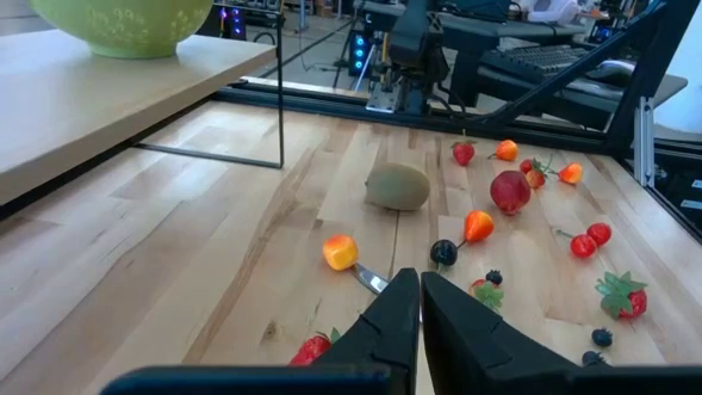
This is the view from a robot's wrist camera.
If paint floods the photo upward from the bottom, does the strawberry at (623, 302) stay clear of it longer than the brown-green kiwi-like ball at (396, 184)? Answer in JSON.
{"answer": "no"}
Moving sideways at a steady speed, the red apple-like ball at (509, 186) would exit the picture quickest by heading which way, right or left? Answer in JSON.
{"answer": "right"}
To move the view from the brown-green kiwi-like ball at (396, 184) over to the red apple-like ball at (509, 186), should the camera pan left or right? Answer in JSON.
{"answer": "right"}
Which way should I push the strawberry at (623, 302) to get it closer to the brown-green kiwi-like ball at (396, 184): left or right, from the camera's view? Answer in JSON.
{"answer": "left"}
